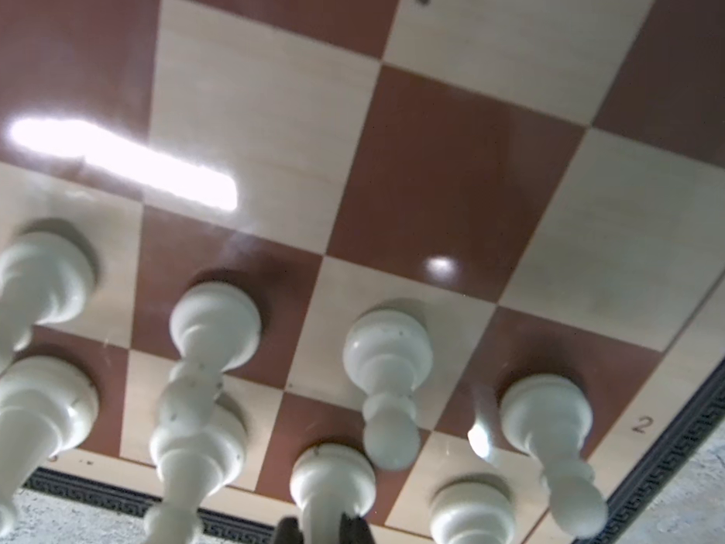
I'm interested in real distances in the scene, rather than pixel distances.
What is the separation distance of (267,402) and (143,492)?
0.142 feet

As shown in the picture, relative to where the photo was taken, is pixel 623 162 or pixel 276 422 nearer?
pixel 623 162

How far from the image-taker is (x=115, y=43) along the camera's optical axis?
0.232 ft

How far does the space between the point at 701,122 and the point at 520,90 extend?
26mm

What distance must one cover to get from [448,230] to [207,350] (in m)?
0.043

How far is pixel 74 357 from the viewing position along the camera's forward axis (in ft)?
0.329

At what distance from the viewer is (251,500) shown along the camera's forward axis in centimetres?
12.2

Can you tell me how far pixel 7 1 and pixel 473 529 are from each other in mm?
119

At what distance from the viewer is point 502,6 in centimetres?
6.9

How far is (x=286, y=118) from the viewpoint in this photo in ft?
0.250

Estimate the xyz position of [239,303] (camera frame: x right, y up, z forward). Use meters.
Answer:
(-0.021, -0.005, 0.088)

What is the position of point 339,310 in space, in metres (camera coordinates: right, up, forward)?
(-0.004, -0.006, 0.094)

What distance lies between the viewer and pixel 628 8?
0.070 metres

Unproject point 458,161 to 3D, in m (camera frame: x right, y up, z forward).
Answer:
(0.014, 0.016, 0.080)

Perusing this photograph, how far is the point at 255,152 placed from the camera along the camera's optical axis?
0.079m

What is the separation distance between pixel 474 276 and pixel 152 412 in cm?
7.0

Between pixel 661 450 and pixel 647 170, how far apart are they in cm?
5.8

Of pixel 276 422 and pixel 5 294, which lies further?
pixel 276 422

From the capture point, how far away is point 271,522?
0.126 meters

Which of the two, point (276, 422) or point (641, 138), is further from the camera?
point (276, 422)

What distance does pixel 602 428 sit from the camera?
0.354 ft
